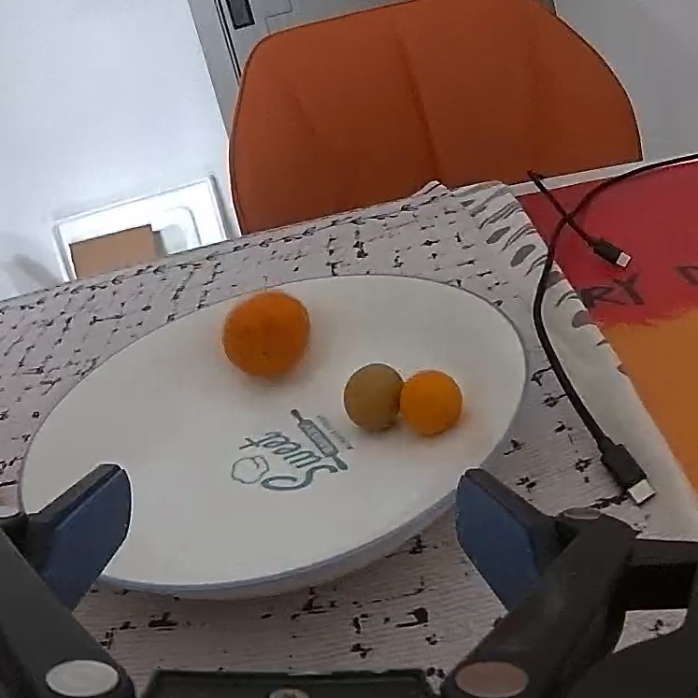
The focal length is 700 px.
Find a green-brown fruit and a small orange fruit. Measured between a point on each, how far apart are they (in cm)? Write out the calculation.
Green-brown fruit: at (370, 396), depth ~ 26.0 cm
Small orange fruit: at (266, 333), depth ~ 30.5 cm
Difference in the image plane ~ 4.6 cm
Depth difference = 30.5 - 26.0 = 4.5 cm
Total distance = sqrt(difference in the image plane**2 + depth difference**2) = sqrt(4.6**2 + 4.5**2) = 6.4 cm
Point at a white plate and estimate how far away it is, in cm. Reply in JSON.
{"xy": [261, 493], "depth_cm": 25.4}
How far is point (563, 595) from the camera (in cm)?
7.1
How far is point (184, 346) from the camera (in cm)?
33.3
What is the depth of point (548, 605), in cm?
6.9
